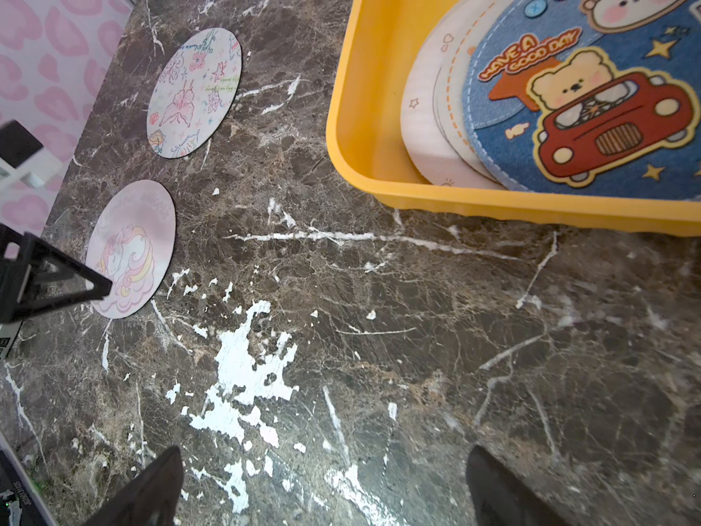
For the blue coaster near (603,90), what's the left/right correction for the gripper?
A: left: 17.1 cm B: right: 17.1 cm
Answer: B
Relative to the gripper, how far over to the left or right is the yellow box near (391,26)?
A: left: 5.5 cm B: right: 5.5 cm
Answer: B
How far must I push the gripper forward so the fingertips line up with the blue coaster?
A: 58.1 cm B: 29.5 cm C: 14.9 cm D: 114.8 cm
Answer: C
Which way, up or down in its own camera frame, should the end effector shift to point directly at the blue coaster?
A: down B: up
Answer: B
The yellow box — depth?
A: 41.0 cm B: 26.0 cm
Answer: B
